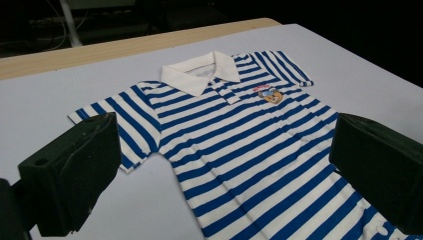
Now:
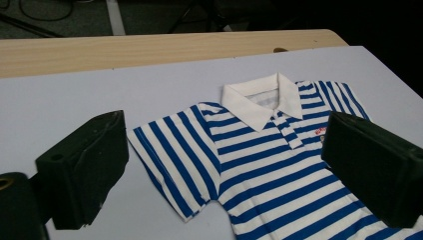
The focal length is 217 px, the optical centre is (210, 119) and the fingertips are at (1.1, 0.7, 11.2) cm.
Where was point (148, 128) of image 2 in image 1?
[90, 108]
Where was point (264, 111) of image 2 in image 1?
[201, 80]
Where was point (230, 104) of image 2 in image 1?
[168, 79]
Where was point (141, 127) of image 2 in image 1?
[84, 108]
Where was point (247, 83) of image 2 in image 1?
[185, 62]
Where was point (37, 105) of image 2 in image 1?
out of view
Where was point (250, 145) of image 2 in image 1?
[190, 107]
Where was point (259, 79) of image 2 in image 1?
[196, 57]
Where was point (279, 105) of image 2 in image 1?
[215, 73]
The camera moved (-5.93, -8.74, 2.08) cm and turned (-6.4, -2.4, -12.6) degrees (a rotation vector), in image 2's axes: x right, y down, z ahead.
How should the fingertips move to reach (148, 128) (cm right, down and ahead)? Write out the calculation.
Match in image 1: (90, 108)
Lens distortion: small
With the camera's turn undone = (90, 108) rotated by (6.4, 2.4, 12.6) degrees = (107, 59)
Disparity in y = 59 − 128 = -69 px
Pixels from centre = 59 − 119 = -60 px
Depth = (focal length × move down − pixels from centre × move ahead) ÷ disparity = (217 × (-8.74) − (-60) × 2.08) ÷ (-69) = (-1896.58 − (-124.8)) ÷ (-69) = -1771.78 ÷ (-69) = 25.7 cm
Right of the camera = (x − centre x) × depth ÷ focal length = (148 − 210) × 25.7 ÷ 217 = -7.3 cm
Down from the camera = (y − centre y) × depth ÷ focal length = (128 − 119) × 25.7 ÷ 217 = 1.1 cm
Offset = (right, down, depth) − fingertips = (-7.3, 1.1, 25.7) − (1.1, 0.7, 11.2) = (-8.4, 0.4, 14.5) cm
Between the fingers? no
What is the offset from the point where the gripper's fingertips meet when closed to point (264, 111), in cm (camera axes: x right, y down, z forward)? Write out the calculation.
Match in image 1: (201, 80)
Lens distortion: small
With the camera's turn undone = (201, 80) rotated by (6.4, 2.4, 12.6) degrees = (222, 54)
Disparity in y = 54 − 111 = -57 px
Pixels from centre = 54 − 119 = -65 px
Depth = (focal length × move down − pixels from centre × move ahead) ÷ disparity = (217 × (-8.74) − (-65) × 2.08) ÷ (-57) = (-1896.58 − (-135.2)) ÷ (-57) = -1761.38 ÷ (-57) = 30.9 cm
Right of the camera = (x − centre x) × depth ÷ focal length = (264 − 210) × 30.9 ÷ 217 = 7.7 cm
Down from the camera = (y − centre y) × depth ÷ focal length = (111 − 119) × 30.9 ÷ 217 = -1.1 cm
Offset = (right, down, depth) − fingertips = (7.7, -1.1, 30.9) − (1.1, 0.7, 11.2) = (6.6, -1.8, 19.7) cm
Between the fingers? no
